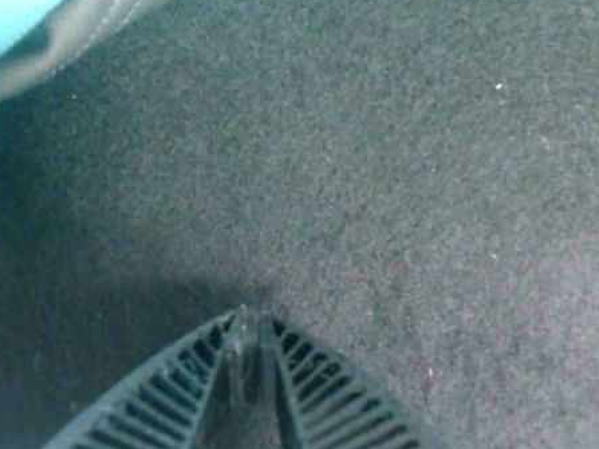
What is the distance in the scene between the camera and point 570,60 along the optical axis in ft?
0.50

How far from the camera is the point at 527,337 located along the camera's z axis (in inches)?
5.66

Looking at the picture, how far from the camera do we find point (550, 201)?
148 mm

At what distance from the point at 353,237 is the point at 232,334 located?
0.145 ft

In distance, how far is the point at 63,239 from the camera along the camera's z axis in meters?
0.15

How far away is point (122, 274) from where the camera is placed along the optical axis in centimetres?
14.6

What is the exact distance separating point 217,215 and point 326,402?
6.6cm

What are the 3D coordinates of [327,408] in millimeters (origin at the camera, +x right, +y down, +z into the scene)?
(5, 30, 99)

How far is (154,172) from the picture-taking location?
6.05 inches

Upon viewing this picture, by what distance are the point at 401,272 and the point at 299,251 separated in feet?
0.08

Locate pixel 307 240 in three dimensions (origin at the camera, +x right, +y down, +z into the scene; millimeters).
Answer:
(2, 4, 150)

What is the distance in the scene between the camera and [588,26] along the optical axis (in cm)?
15.3

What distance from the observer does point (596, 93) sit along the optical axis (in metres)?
0.15

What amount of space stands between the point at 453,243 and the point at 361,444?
69mm

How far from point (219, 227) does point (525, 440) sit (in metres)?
0.09

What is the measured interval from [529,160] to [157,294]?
0.10 metres

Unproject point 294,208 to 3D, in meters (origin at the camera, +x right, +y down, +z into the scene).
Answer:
(-0.001, -0.004, 0.151)

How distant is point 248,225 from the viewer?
15.1 cm
